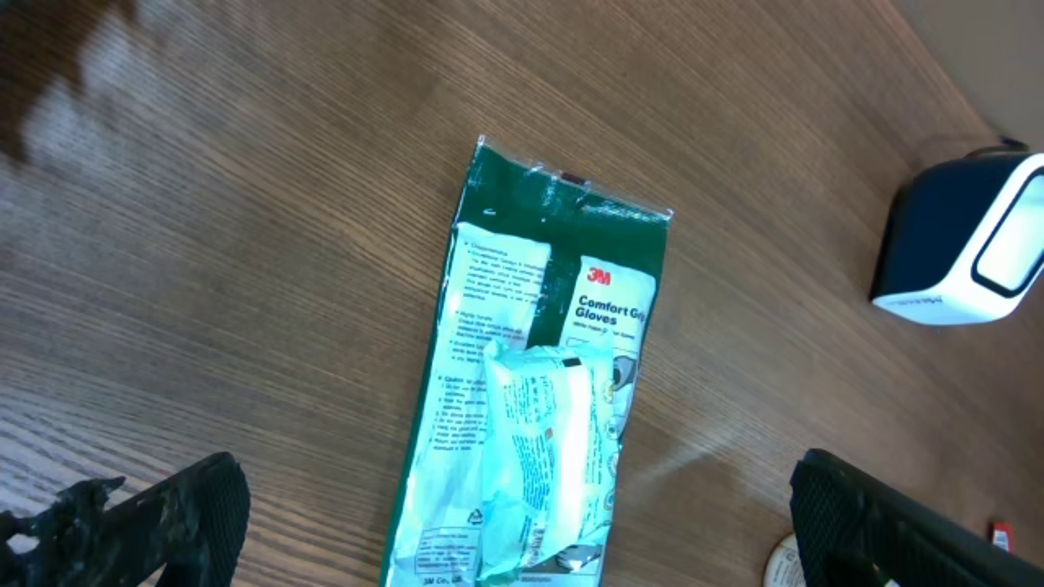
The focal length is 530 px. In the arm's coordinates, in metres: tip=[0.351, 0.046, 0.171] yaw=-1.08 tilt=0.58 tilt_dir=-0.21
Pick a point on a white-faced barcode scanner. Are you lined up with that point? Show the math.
White-faced barcode scanner: at (963, 247)
Where the gripper would land: (373, 353)
Offset right in the picture: about 0.379 m
Offset up in the picture: about 0.064 m
Picture right, in the arm's axes = (cos(yaw), sin(yaw)) = (cos(-1.08), sin(-1.08)) = (0.471, -0.882)
Picture up, in the arm's axes = (-sin(yaw), cos(yaw)) = (0.882, 0.471)
Move = offset right * picture right + offset up * picture up = 0.379 * (0.471, -0.882) + 0.064 * (0.882, 0.471) = (0.235, -0.304) m
Target = tip + move = (0.351, 0.046) + (0.235, -0.304) = (0.586, -0.258) m
Distance to move = sqrt(0.235^2 + (-0.304)^2) = 0.384 m
Lined up (within 0.02 m)? 0.384 >= 0.02, so no
